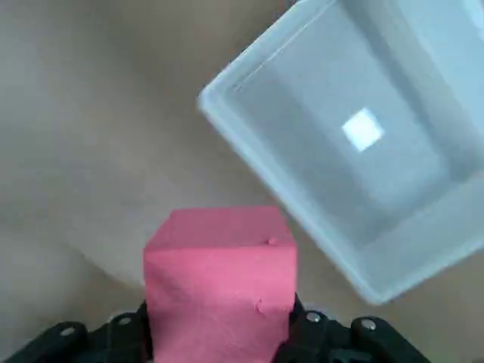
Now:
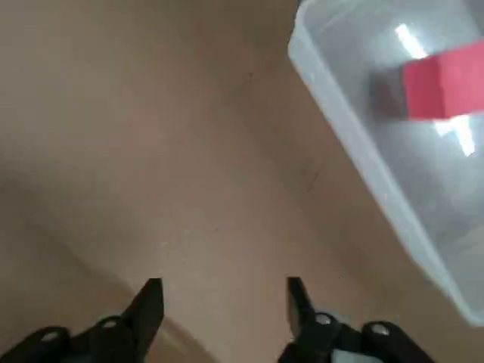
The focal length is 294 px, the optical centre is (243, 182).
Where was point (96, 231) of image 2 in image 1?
[95, 246]
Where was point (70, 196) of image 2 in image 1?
[73, 222]
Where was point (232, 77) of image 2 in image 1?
[179, 129]
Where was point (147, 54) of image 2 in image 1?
[113, 117]
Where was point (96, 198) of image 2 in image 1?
[91, 223]
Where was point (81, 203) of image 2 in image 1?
[81, 226]
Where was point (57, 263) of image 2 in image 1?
[70, 269]
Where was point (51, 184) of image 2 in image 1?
[58, 214]
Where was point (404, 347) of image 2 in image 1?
on the gripper
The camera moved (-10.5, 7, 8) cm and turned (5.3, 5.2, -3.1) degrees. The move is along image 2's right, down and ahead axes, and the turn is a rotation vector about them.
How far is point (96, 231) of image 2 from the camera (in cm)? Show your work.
Match in image 1: (95, 246)
Lens distortion: small
With the camera's turn undone = (95, 246) rotated by (-5.3, -5.2, 3.1) degrees = (51, 270)
Parallax in x = 51 - 96 = -45 px
Pixels from centre = 51 - 243 = -192 px
Depth = (focal length × move right - pixels from centre × move ahead) / parallax = (294 × (-10.5) - (-192) × 8) / (-45) = (-3087 - (-1536)) / (-45) = -1551 / (-45) = 34.5 cm
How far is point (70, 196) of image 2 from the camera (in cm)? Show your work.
Match in image 1: (73, 222)
Lens distortion: small
With the camera's turn undone = (73, 222) rotated by (-5.3, -5.2, 3.1) degrees = (29, 243)
Parallax in y = 243 - 196 = 47 px
Pixels from centre = 243 - 182 = 61 px
Depth = (focal length × move down - pixels from centre × move ahead) / parallax = (294 × 7 - 61 × 8) / 47 = (2058 - 488) / 47 = 1570 / 47 = 33.4 cm
